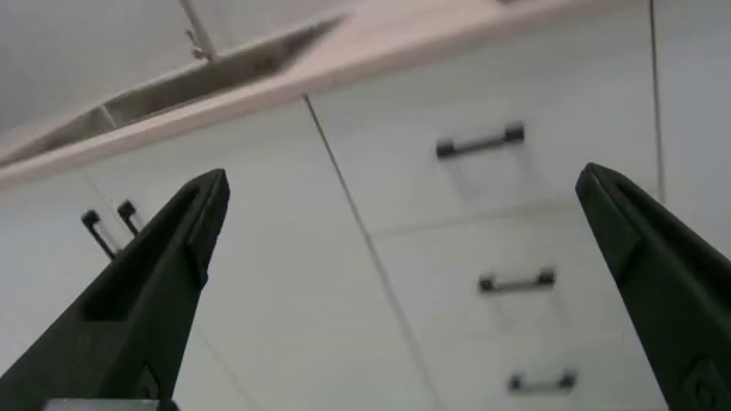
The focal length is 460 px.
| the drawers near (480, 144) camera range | 0.53 metres |
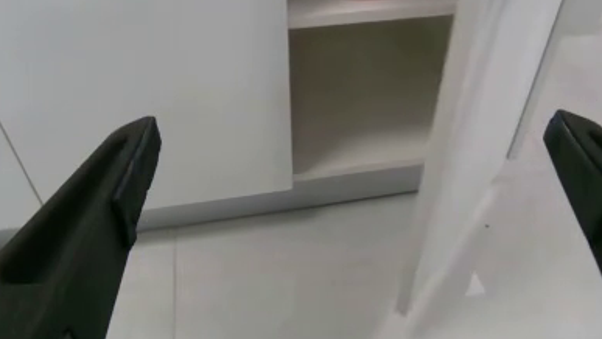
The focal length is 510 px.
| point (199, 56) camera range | 0.67 metres |
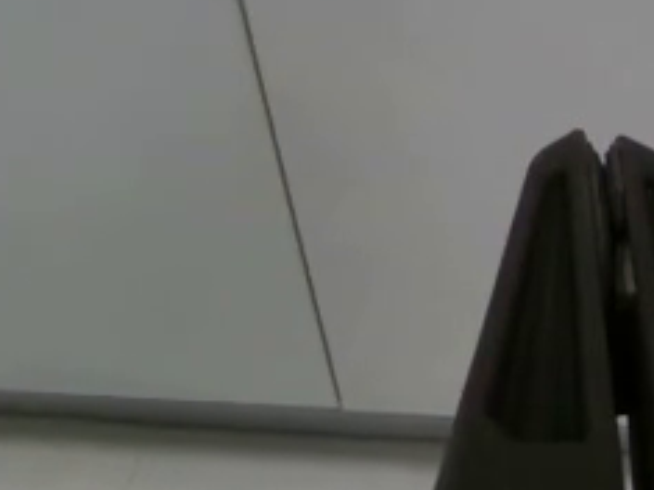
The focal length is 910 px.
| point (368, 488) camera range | 0.84 metres |
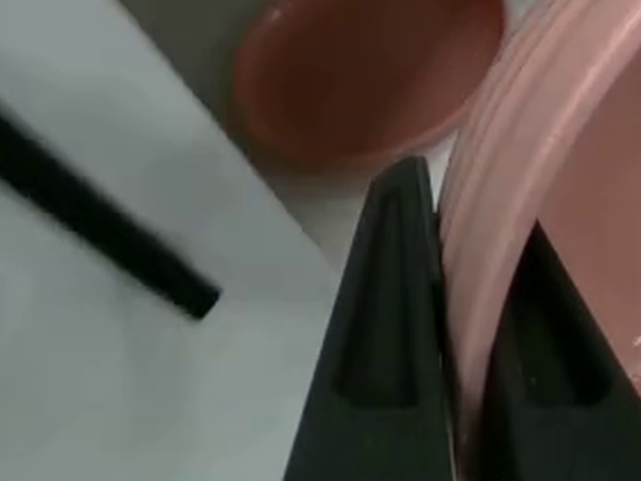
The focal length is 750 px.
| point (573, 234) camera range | 0.15 metres |
